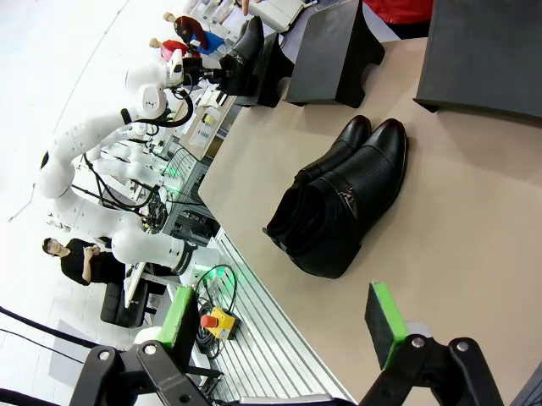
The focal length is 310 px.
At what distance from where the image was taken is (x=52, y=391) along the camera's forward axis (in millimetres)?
1677

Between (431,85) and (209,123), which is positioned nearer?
(431,85)

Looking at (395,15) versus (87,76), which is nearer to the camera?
(395,15)

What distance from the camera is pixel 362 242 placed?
449 millimetres

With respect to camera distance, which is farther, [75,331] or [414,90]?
[75,331]

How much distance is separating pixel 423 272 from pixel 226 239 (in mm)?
864

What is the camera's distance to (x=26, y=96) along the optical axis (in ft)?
9.27

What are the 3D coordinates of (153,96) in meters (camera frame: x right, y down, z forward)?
(-0.358, -0.334, 0.819)

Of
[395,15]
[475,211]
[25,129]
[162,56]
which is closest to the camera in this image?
[475,211]

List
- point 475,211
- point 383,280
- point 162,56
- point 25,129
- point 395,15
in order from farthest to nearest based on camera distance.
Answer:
point 162,56 > point 25,129 > point 395,15 > point 383,280 > point 475,211

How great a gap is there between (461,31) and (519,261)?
11.85 inches

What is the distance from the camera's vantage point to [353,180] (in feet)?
1.36

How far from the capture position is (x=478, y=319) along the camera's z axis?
0.27 metres

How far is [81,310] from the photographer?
102.24 inches

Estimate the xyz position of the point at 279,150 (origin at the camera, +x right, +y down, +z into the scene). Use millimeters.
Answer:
(11, -151, 778)

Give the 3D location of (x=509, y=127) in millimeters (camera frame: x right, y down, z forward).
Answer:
(301, -105, 304)

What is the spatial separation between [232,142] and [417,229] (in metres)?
0.86

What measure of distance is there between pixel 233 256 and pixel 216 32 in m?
4.35

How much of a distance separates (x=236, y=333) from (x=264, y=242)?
0.36m

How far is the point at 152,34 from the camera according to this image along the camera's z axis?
3.58 meters

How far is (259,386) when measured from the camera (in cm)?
67.9

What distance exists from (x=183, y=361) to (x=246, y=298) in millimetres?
783

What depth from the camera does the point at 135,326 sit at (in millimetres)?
2476
